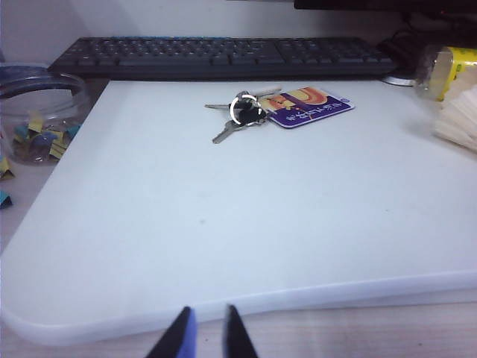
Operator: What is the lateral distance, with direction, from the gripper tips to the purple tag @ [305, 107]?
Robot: Right: 75 mm.
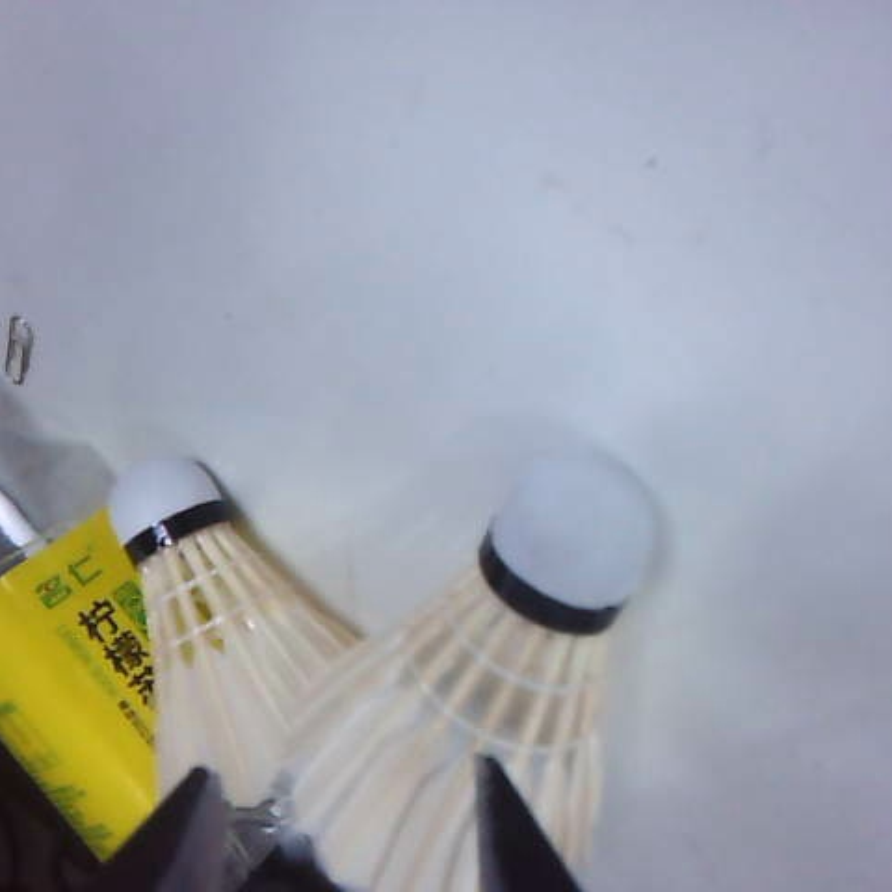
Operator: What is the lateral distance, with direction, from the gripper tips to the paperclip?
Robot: Left: 110 mm.
